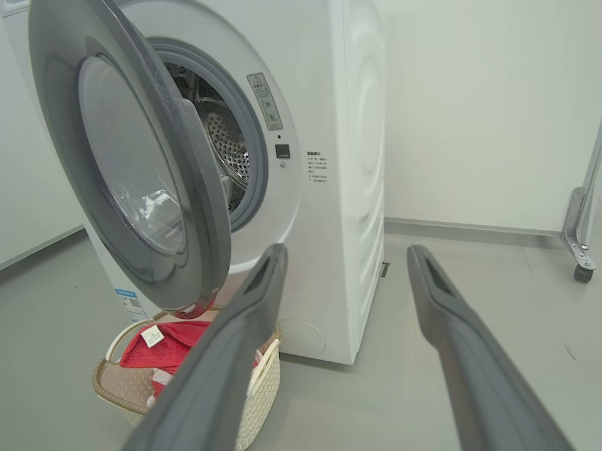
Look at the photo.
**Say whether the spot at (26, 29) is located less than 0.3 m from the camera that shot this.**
no

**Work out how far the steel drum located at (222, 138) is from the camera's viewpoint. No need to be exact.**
Along the camera's viewing axis, the steel drum located at (222, 138) is 0.53 m out.

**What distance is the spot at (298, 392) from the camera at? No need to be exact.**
In camera coordinates, the spot at (298, 392) has a depth of 0.61 m.

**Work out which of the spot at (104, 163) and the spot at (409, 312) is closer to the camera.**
Of the spot at (409, 312) and the spot at (104, 163), the one nearer the lens is the spot at (104, 163).

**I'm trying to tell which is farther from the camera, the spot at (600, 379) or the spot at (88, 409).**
Of the two, the spot at (600, 379) and the spot at (88, 409), the farther is the spot at (88, 409).

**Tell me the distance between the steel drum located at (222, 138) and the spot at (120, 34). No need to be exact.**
The steel drum located at (222, 138) and the spot at (120, 34) sit about 0.22 m from each other.

